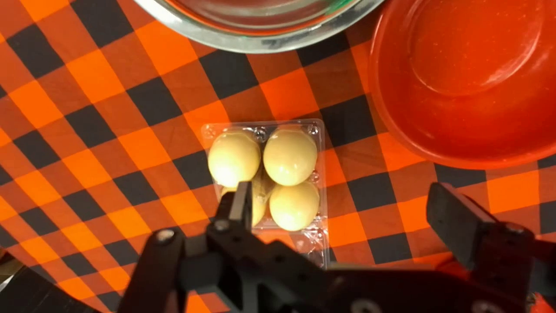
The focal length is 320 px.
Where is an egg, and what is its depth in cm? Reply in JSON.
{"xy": [290, 149], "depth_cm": 24.8}
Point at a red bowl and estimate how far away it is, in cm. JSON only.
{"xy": [462, 64], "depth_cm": 24.7}
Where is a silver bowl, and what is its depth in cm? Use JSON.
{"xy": [246, 26], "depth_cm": 19.8}
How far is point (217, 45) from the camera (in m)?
0.192
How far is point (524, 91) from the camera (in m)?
0.241
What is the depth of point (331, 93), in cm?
27.4
